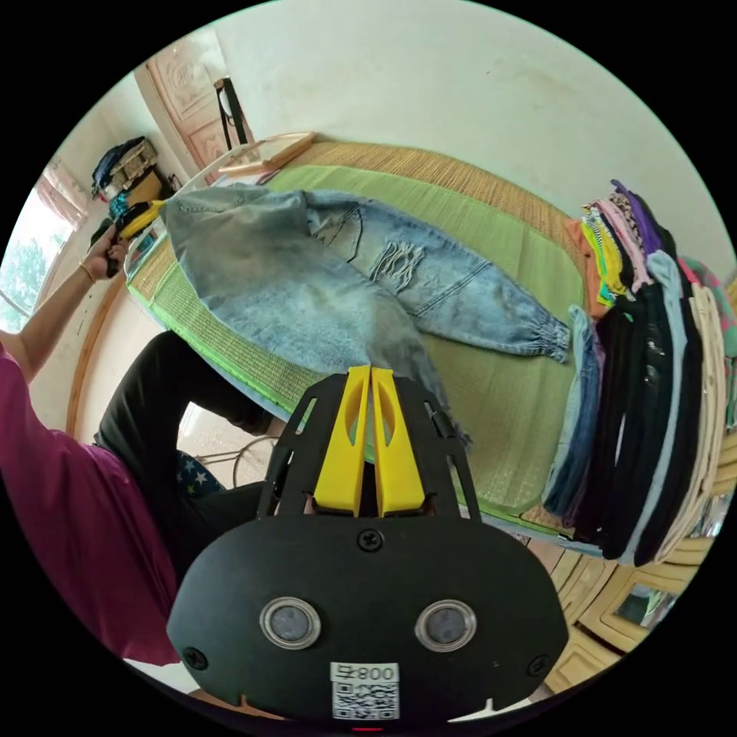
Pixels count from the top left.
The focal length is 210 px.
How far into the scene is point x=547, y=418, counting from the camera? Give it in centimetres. 27.3 centimetres
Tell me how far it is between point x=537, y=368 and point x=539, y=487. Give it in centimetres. 19.3 centimetres
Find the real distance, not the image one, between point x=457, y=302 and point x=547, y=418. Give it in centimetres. 23.9 centimetres
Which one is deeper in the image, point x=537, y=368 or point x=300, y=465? point x=537, y=368
